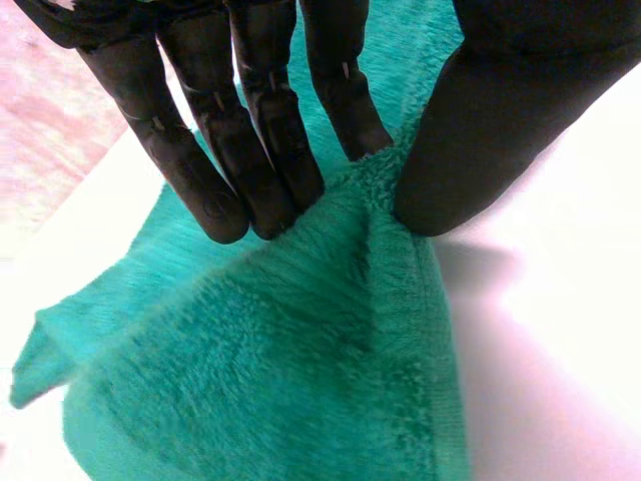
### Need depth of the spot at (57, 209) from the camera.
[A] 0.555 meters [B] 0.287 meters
A

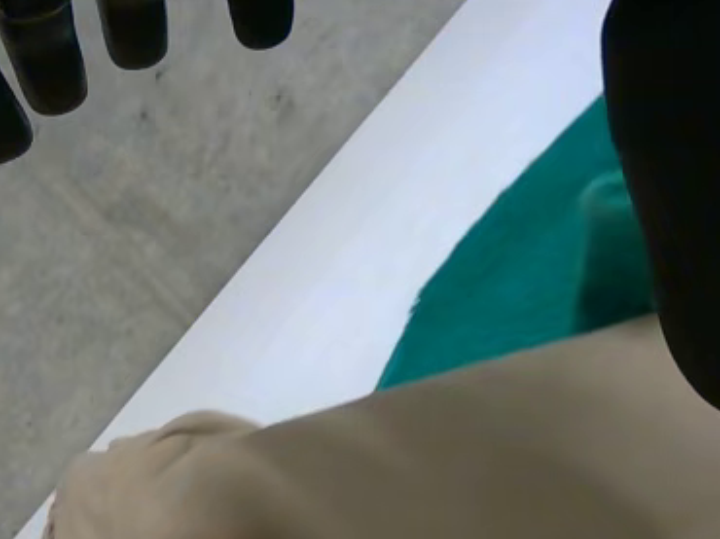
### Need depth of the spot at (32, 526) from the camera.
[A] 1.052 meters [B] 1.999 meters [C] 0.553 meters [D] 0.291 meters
C

